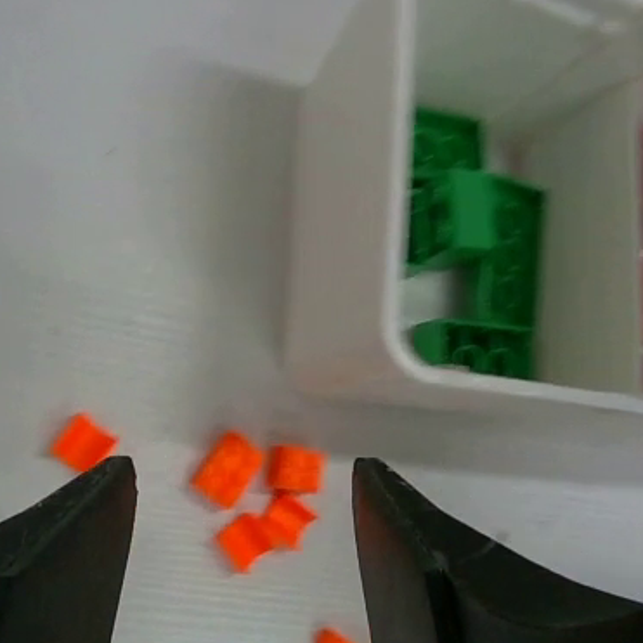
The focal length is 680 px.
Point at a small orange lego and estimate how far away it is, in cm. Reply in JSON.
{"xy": [80, 448], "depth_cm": 22.0}
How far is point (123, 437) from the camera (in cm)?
23.2
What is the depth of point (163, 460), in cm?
23.6
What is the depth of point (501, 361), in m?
0.278
